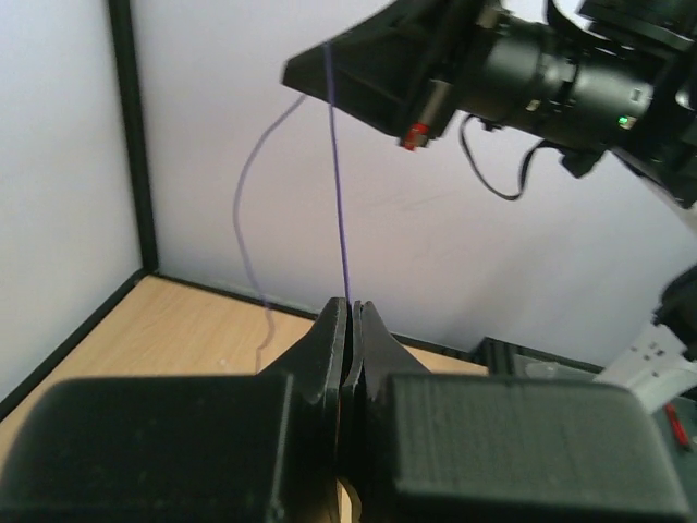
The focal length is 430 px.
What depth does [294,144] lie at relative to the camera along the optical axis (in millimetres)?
722

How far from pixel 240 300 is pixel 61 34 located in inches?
20.47

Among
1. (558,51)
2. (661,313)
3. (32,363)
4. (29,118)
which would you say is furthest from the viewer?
(32,363)

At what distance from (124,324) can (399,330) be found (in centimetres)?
53.4

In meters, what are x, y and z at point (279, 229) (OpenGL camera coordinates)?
(-0.132, 0.067, -0.827)

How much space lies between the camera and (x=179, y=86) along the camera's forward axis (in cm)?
70.6

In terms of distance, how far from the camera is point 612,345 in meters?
0.831

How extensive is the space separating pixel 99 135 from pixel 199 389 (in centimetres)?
80.0

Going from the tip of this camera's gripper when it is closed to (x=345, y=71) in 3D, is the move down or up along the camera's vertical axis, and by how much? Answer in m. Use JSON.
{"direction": "up", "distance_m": 0.134}

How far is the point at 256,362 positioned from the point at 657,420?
740mm

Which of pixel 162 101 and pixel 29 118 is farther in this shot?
pixel 162 101

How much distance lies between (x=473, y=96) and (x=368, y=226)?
55.0cm

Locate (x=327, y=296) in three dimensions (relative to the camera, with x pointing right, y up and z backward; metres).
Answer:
(-0.042, -0.069, -0.900)

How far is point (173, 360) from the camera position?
712 millimetres

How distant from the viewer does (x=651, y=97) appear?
240 mm

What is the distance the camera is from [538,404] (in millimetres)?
32

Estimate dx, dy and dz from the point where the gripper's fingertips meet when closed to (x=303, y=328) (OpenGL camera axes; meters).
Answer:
(-0.078, -0.106, -0.670)

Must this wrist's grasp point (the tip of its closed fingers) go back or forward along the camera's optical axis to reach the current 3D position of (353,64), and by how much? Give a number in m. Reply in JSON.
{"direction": "forward", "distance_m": 0.101}

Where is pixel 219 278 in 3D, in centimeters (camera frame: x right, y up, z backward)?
(-28.0, -3.1, -93.0)

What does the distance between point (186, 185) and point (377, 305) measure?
0.446 m

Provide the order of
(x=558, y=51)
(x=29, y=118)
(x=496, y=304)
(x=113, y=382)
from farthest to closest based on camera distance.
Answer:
(x=496, y=304) > (x=29, y=118) > (x=558, y=51) > (x=113, y=382)

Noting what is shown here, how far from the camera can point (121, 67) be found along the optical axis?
2.277 feet

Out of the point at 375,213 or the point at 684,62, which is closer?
the point at 684,62

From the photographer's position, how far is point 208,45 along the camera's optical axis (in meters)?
0.659

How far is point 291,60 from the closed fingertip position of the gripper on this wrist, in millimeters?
179

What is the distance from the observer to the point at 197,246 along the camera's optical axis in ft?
2.928

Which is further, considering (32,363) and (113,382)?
(32,363)
